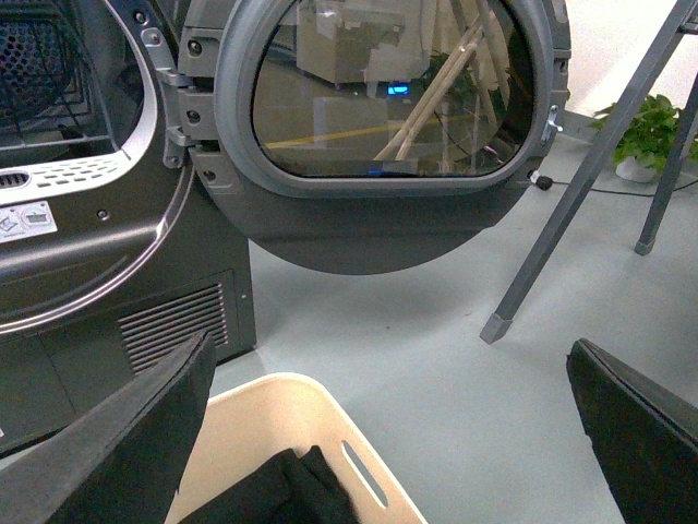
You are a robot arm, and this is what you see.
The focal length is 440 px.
Is the gripper going to be short of the beige hamper even after moving 12cm in the direction it points?
a: No
b: Yes
b
How far must I translate sideways so my jaws align with the beige hamper?
a: left: 7.6cm
b: right: 7.6cm
a
my fingertips and the dark garment seen at (295, 490), less than 20cm apart?
a: No
b: Yes
a
Up or down, going by the wrist camera, to point the end effector at the beige hamper?
a: down
b: up
a
